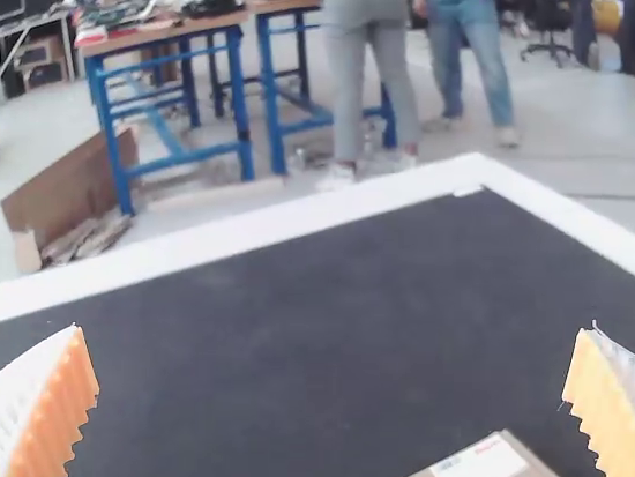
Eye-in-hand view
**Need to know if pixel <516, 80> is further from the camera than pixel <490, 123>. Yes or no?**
Yes.

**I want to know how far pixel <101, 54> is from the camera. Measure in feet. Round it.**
9

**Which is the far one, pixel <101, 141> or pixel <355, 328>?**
pixel <101, 141>

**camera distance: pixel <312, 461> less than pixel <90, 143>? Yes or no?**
Yes.

